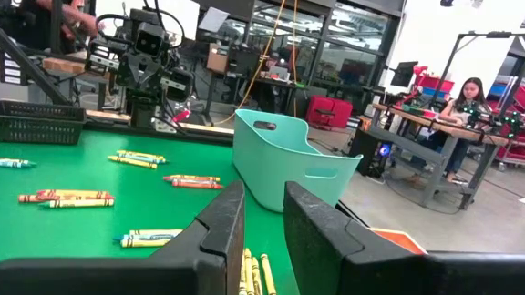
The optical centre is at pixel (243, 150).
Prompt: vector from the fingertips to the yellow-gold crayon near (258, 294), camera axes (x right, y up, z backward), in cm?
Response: (0.9, -13.9, -20.7)

